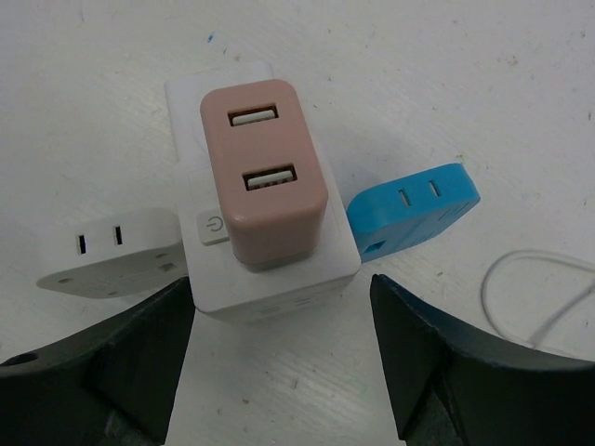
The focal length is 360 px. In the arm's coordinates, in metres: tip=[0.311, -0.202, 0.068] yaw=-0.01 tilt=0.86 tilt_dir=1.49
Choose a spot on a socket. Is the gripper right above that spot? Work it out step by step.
Socket: pixel (195, 269)
Going straight down, the gripper lands at: (283, 285)
Offset right in the picture ≈ -0.031 m
Offset up in the picture ≈ 0.009 m
Picture right, in the arm's axes = (cos(yaw), sin(yaw)) = (cos(-0.01), sin(-0.01)) = (1.000, -0.010)
Picture up, in the arm's axes = (-sin(yaw), cos(yaw)) = (0.010, 1.000)
Move = offset right · picture right + offset up · picture up = -0.031 · (1.000, -0.010) + 0.009 · (0.010, 1.000) = (-0.031, 0.009) m
New position = tip + move = (0.311, -0.202) + (-0.031, 0.009) = (0.280, -0.193) m
Length of the move = √((-0.031)² + 0.009²) = 0.032 m
Lined up (within 0.02 m)? 0.032 ≥ 0.02, so no
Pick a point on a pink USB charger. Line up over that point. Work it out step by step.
Pink USB charger: pixel (265, 177)
Going straight down, the gripper lands at: (283, 285)
Offset right in the picture ≈ -0.008 m
Offset up in the picture ≈ 0.035 m
Picture right, in the arm's axes = (cos(yaw), sin(yaw)) = (cos(-0.01), sin(-0.01)) = (1.000, -0.010)
Picture up, in the arm's axes = (-sin(yaw), cos(yaw)) = (0.010, 1.000)
Move = offset right · picture right + offset up · picture up = -0.008 · (1.000, -0.010) + 0.035 · (0.010, 1.000) = (-0.008, 0.035) m
New position = tip + move = (0.311, -0.202) + (-0.008, 0.035) = (0.303, -0.167) m
Length of the move = √((-0.008)² + 0.035²) = 0.036 m
Lined up before moving (within 0.02 m)? 0.036 ≥ 0.02, so no
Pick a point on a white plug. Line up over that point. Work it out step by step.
White plug: pixel (112, 251)
Going straight down, the gripper lands at: (283, 285)
Offset right in the picture ≈ -0.061 m
Offset up in the picture ≈ 0.014 m
Picture right, in the arm's axes = (cos(yaw), sin(yaw)) = (cos(-0.01), sin(-0.01)) = (1.000, -0.010)
Picture up, in the arm's axes = (-sin(yaw), cos(yaw)) = (0.010, 1.000)
Move = offset right · picture right + offset up · picture up = -0.061 · (1.000, -0.010) + 0.014 · (0.010, 1.000) = (-0.061, 0.015) m
New position = tip + move = (0.311, -0.202) + (-0.061, 0.015) = (0.250, -0.187) m
Length of the move = √((-0.061)² + 0.015²) = 0.063 m
Lined up before moving (within 0.02 m)? 0.063 ≥ 0.02, so no
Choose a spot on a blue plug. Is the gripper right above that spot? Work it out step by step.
Blue plug: pixel (414, 209)
Going straight down, the gripper lands at: (283, 285)
Offset right in the picture ≈ 0.047 m
Offset up in the picture ≈ 0.030 m
Picture right, in the arm's axes = (cos(yaw), sin(yaw)) = (cos(-0.01), sin(-0.01)) = (1.000, -0.010)
Picture up, in the arm's axes = (-sin(yaw), cos(yaw)) = (0.010, 1.000)
Move = offset right · picture right + offset up · picture up = 0.047 · (1.000, -0.010) + 0.030 · (0.010, 1.000) = (0.047, 0.030) m
New position = tip + move = (0.311, -0.202) + (0.047, 0.030) = (0.358, -0.172) m
Length of the move = √(0.047² + 0.030²) = 0.056 m
Lined up (within 0.02 m)? 0.056 ≥ 0.02, so no
